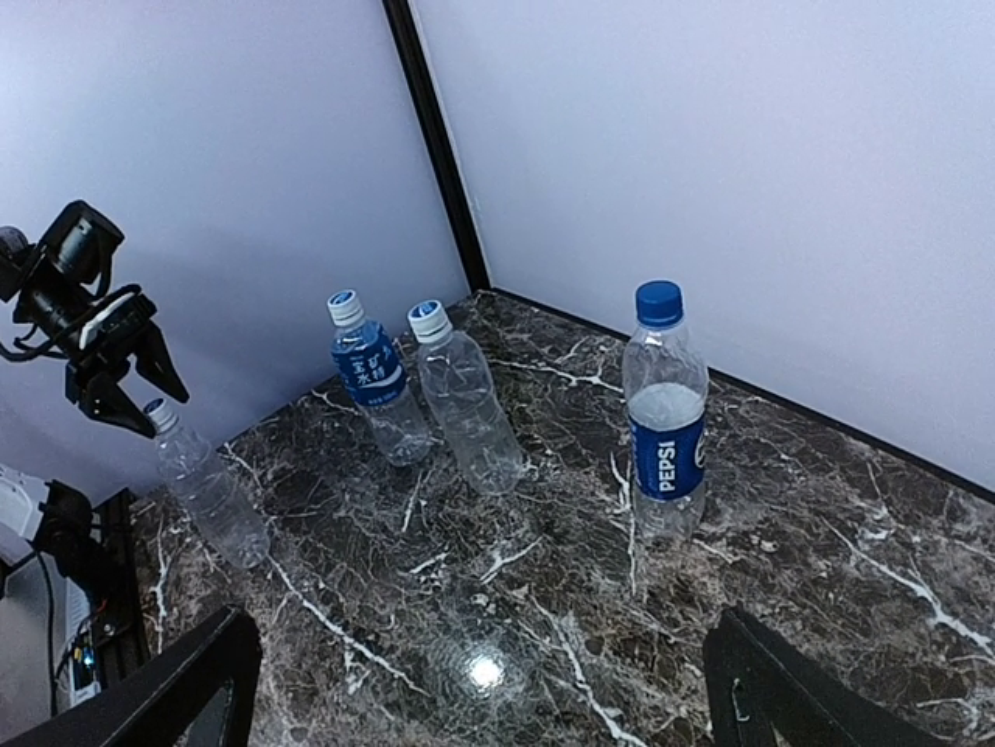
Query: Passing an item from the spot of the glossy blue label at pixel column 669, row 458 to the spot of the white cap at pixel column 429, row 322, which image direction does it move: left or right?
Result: left
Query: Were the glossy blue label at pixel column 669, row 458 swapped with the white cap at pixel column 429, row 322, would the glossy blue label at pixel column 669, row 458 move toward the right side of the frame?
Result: no
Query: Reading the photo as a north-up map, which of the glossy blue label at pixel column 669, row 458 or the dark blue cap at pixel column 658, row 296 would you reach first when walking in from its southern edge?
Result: the glossy blue label
